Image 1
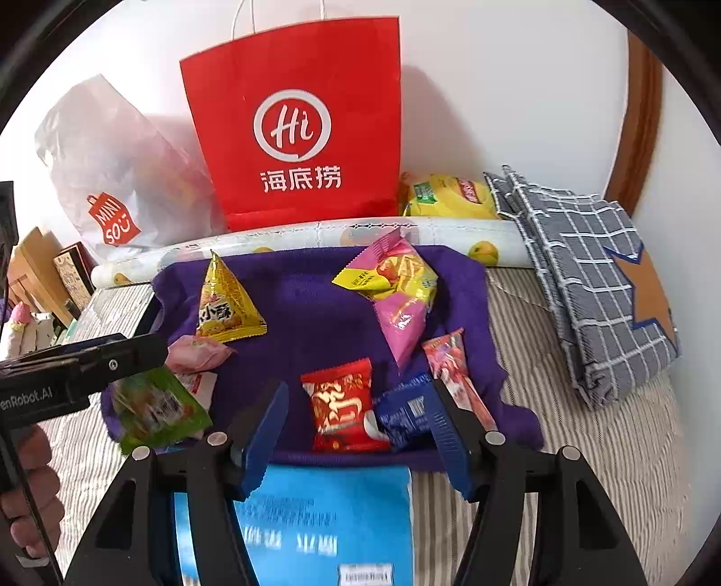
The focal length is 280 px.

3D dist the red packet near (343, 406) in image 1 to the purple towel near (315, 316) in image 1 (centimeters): 11
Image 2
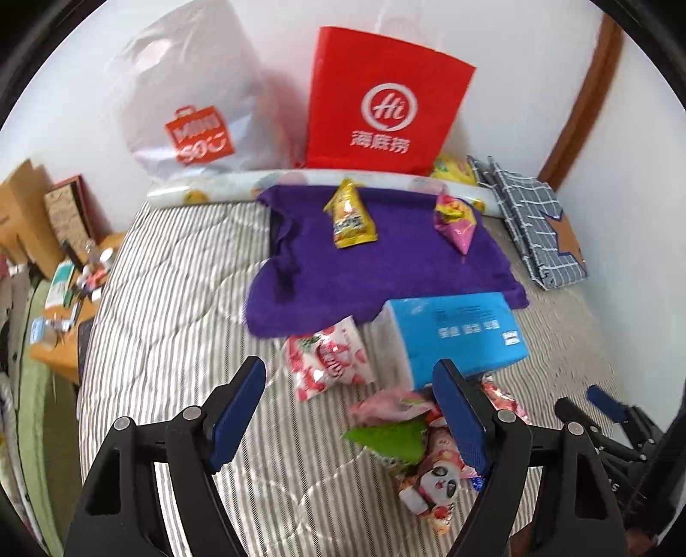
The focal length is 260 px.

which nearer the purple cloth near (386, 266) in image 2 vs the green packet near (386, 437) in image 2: green packet
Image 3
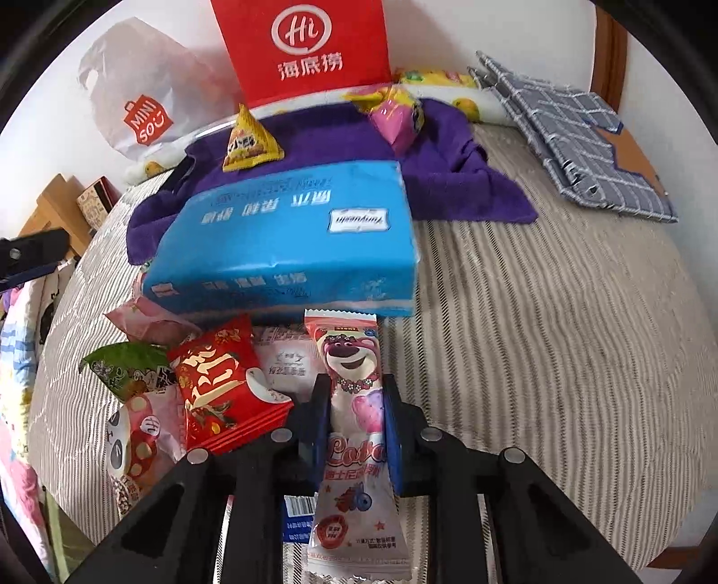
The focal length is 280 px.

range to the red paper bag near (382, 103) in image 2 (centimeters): 32
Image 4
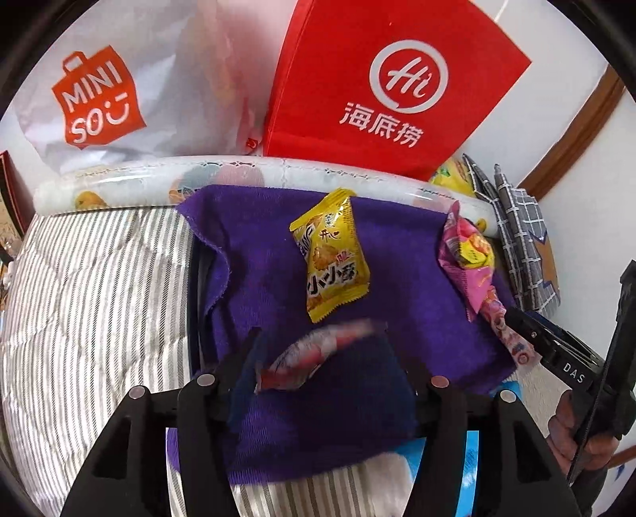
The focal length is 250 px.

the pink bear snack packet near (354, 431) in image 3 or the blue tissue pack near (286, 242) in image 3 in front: pink bear snack packet
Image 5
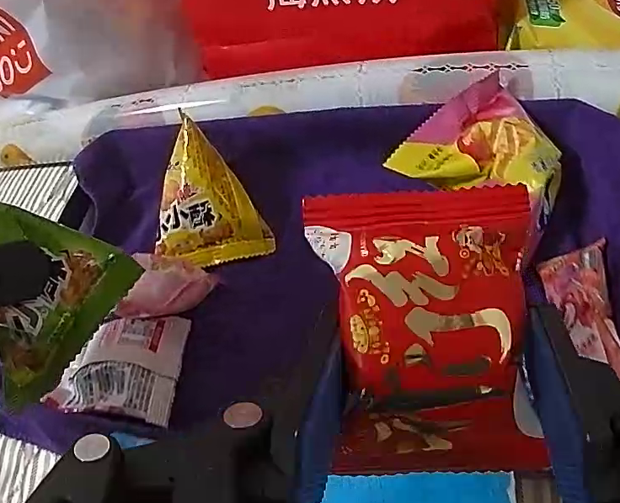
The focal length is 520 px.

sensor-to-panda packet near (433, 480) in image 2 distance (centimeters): 16
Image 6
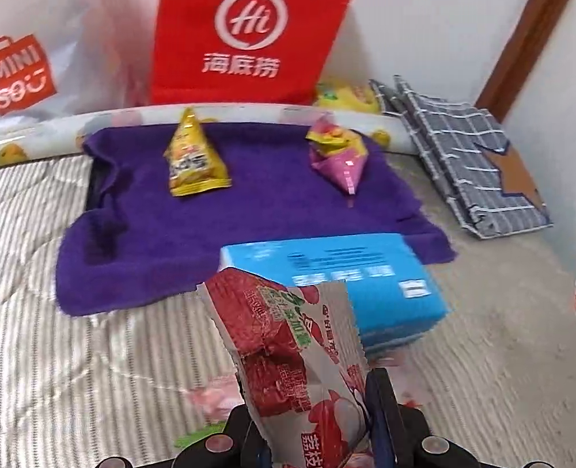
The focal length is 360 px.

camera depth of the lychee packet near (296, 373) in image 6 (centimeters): 8
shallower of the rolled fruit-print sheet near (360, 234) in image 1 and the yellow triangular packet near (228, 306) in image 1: yellow triangular packet
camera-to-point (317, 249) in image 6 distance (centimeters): 25
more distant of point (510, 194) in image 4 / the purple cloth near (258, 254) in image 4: point (510, 194) in image 4
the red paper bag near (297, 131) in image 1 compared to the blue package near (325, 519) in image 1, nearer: blue package
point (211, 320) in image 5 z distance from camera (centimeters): 28
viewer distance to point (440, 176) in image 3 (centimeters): 17
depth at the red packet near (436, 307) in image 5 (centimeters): 10
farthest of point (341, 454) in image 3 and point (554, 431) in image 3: point (554, 431) in image 3
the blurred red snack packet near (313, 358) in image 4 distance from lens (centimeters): 13
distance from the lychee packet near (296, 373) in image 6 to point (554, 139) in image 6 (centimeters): 77
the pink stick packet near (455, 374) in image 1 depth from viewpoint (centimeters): 17
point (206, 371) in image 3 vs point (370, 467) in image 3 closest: point (370, 467) in image 3
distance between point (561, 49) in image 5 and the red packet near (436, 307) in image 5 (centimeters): 27
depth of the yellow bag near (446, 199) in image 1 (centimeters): 33
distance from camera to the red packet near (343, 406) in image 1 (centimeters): 18
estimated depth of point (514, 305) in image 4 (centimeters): 24
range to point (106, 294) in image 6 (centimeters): 23
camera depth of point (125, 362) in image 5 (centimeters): 24
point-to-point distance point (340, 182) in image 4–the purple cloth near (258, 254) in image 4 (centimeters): 10
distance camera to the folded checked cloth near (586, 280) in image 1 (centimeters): 24
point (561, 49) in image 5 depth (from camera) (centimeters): 29
